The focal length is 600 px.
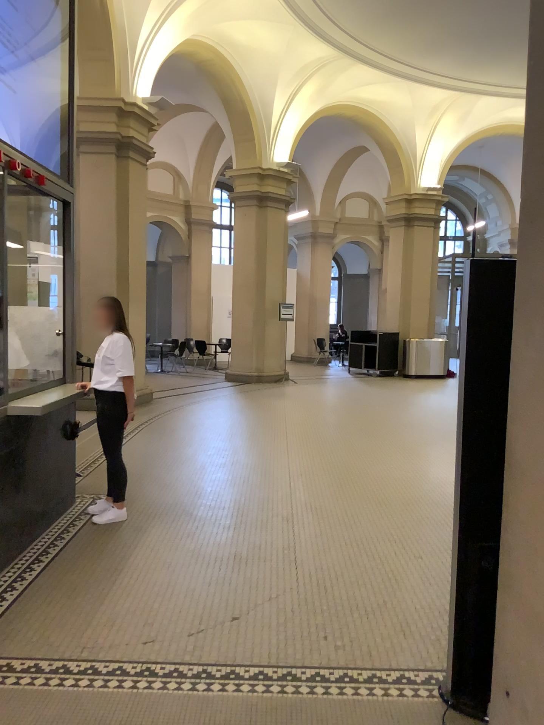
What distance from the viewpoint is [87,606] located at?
10.5 feet

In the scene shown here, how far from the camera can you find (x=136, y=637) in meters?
2.91

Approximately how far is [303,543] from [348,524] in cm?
52

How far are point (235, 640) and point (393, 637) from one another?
2.58 ft

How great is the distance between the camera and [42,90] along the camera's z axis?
13.1ft

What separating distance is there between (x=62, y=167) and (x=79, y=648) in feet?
10.9

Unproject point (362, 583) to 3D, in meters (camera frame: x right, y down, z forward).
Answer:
(0.53, 1.32, 3.57)

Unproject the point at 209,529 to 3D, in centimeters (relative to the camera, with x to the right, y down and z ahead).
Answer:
(-46, 121, 433)

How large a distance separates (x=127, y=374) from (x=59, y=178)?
1526mm

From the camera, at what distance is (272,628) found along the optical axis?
3.04 metres

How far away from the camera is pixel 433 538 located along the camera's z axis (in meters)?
4.29

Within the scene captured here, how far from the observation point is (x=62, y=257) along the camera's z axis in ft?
15.1

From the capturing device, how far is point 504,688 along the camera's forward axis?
1.78 meters

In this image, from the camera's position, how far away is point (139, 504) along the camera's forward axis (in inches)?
188

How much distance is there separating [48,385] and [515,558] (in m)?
3.73

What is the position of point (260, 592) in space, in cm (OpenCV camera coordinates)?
(-7, 132, 344)

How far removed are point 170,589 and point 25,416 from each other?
1.40 meters

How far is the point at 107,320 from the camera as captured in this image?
4.36 m
